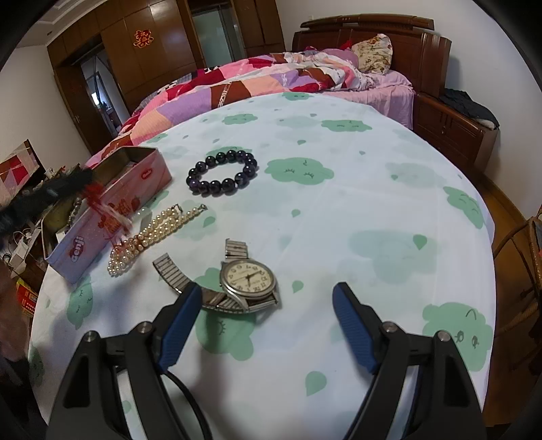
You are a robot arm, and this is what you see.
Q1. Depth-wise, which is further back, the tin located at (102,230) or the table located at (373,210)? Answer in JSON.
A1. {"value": "tin"}

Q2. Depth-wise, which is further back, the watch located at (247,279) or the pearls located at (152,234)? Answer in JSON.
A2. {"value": "pearls"}

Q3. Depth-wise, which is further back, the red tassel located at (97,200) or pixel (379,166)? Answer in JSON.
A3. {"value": "pixel (379,166)"}

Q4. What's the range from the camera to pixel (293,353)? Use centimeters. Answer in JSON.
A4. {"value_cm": 9.6}

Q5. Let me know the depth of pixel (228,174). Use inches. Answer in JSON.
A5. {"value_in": 8.9}

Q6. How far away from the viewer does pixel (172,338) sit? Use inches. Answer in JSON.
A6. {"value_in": 2.8}

